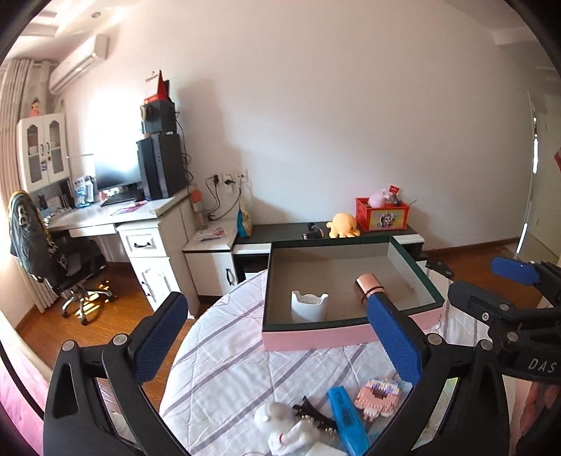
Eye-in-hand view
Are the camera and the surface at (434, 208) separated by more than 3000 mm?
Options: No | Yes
No
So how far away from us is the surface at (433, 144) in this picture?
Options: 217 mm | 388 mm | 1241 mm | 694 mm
1241 mm
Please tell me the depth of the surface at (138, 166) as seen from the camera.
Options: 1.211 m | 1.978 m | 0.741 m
1.211 m
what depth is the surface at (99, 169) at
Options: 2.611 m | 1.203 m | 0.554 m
1.203 m
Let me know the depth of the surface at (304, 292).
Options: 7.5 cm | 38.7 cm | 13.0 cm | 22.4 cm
38.7 cm
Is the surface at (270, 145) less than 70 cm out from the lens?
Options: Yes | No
No
